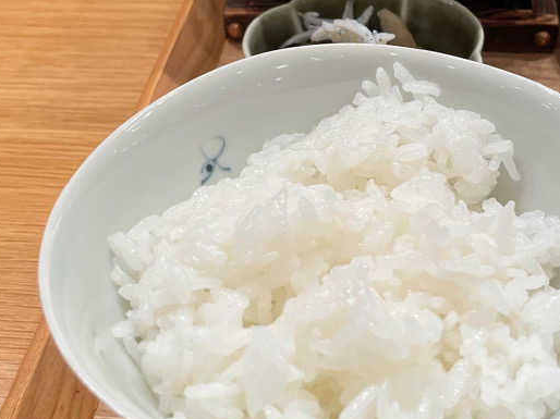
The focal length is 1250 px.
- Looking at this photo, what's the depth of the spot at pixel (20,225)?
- 38.1 centimetres
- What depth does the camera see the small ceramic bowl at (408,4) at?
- 42.6 centimetres
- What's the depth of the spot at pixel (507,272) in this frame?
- 30.9 centimetres
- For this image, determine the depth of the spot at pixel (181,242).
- 30.9 centimetres
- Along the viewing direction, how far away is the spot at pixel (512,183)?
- 33.9 centimetres
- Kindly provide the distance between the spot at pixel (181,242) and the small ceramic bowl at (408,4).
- 14.6 centimetres
